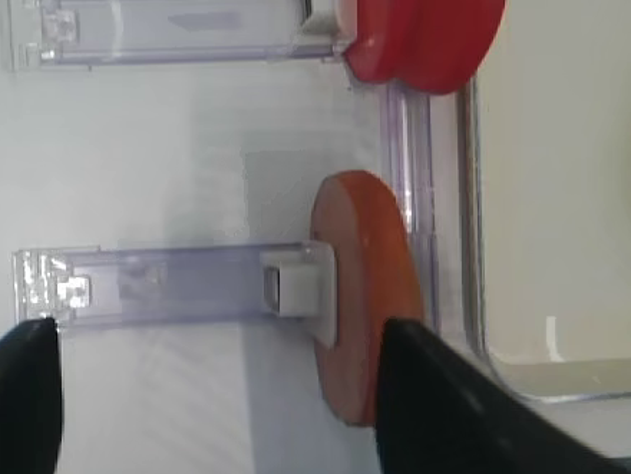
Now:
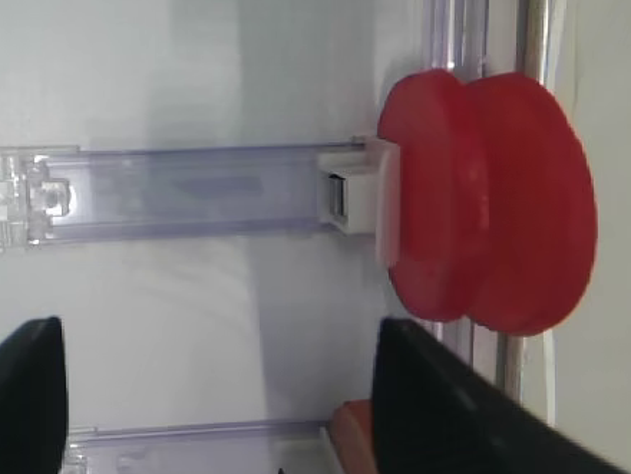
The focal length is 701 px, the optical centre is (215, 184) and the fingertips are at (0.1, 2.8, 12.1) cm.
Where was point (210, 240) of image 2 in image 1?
[198, 68]
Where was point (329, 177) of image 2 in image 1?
out of view
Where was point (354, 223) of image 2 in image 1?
[318, 9]
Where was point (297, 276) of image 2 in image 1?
[275, 102]
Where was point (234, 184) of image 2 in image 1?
[217, 19]
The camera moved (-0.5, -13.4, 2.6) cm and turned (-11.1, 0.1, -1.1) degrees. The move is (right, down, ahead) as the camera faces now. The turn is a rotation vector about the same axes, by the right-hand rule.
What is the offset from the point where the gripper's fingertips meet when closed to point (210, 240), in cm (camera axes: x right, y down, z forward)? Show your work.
Match in image 1: (198, 68)
Lens distortion: small
Without the rotation = (198, 68) rotated by (11.1, -0.1, 1.1) degrees = (200, -78)
Disparity in y = -78 - 240 = -318 px
Pixels from centre = -78 - 184 = -262 px
Depth = (focal length × move down - pixels from centre × move ahead) / disparity = (701 × (-13.4) - (-262) × 2.6) / (-318) = (-9393.4 - (-681.2)) / (-318) = -8712.2 / (-318) = 27.4 cm
Right of the camera = (x - centre x) × depth / focal length = (210 - 215) × 27.4 / 701 = -0.2 cm
Down from the camera = (y - centre y) × depth / focal length = (240 - 184) × 27.4 / 701 = 2.2 cm
Offset = (right, down, depth) - fingertips = (-0.2, 2.2, 27.4) - (0.1, 2.8, 12.1) = (-0.3, -0.6, 15.3) cm
Is that point where the fingertips would close? no
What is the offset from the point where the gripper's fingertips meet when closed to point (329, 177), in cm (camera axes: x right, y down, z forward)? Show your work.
Match in image 1: out of view, so can't triangulate
Depth ≈ 26.0 cm
Right of the camera = (x - centre x) × depth / focal length = (329 - 215) × 26.0 / 701 = 4.2 cm
Down from the camera = (y - centre y) × depth / focal length = (177 - 184) × 26.0 / 701 = -0.3 cm
Offset = (right, down, depth) - fingertips = (4.2, -0.3, 26.0) - (0.1, 2.8, 12.1) = (4.1, -3.1, 13.9) cm
Is that point where the fingertips would close? no
